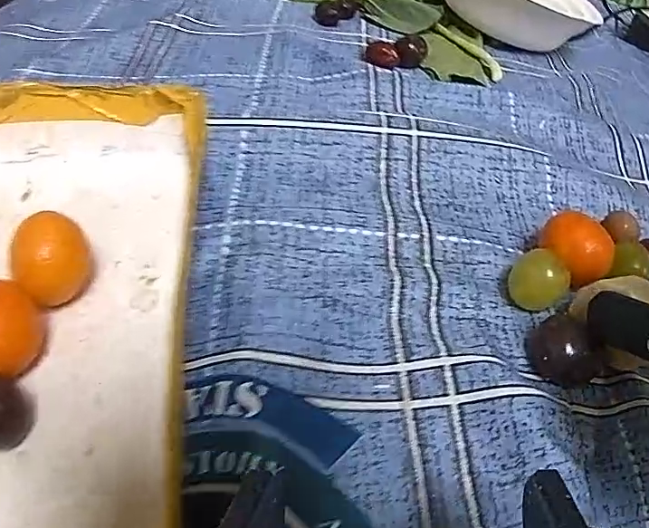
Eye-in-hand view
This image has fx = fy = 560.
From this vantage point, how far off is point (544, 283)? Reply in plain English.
Depth: 20.7 cm.
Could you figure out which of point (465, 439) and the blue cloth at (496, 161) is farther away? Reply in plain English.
My answer is the blue cloth at (496, 161).
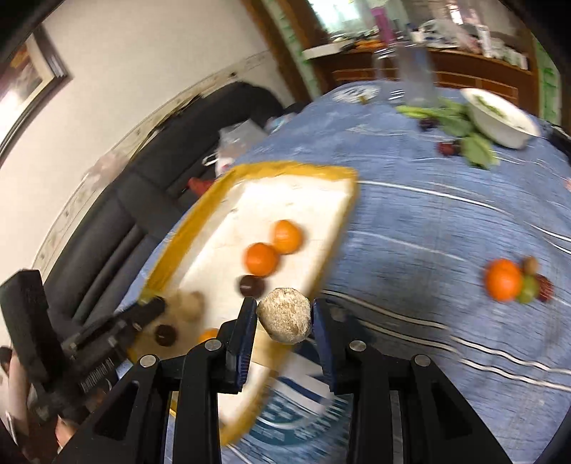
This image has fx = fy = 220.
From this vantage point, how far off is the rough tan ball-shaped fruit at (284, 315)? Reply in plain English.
Depth: 11.1 cm.
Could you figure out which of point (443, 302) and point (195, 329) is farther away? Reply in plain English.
My answer is point (195, 329).
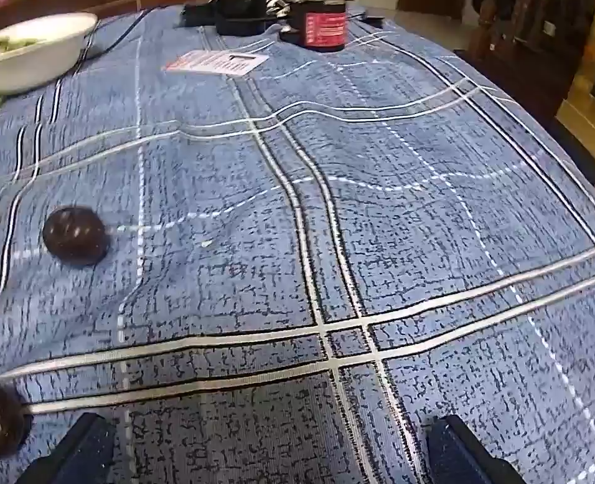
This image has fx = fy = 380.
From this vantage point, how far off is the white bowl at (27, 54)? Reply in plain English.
Depth: 25.5 cm.
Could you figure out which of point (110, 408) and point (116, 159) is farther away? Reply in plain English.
My answer is point (116, 159).
